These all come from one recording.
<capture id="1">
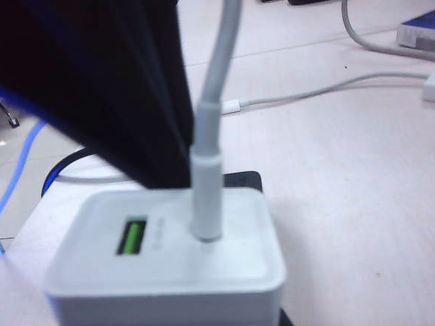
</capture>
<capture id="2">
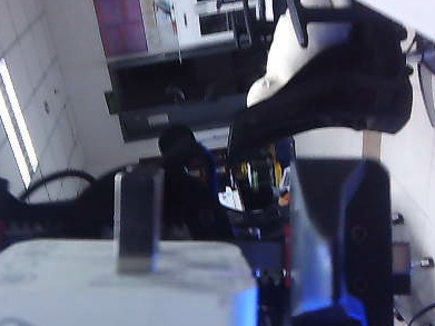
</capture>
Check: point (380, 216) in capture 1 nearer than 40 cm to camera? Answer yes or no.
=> yes
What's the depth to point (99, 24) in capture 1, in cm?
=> 6.7 cm
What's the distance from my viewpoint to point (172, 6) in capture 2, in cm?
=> 641.0 cm
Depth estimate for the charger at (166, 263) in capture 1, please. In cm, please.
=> 6.7 cm
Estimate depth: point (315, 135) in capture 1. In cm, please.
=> 28.0 cm
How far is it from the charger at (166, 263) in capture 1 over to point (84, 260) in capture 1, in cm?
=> 1.7 cm
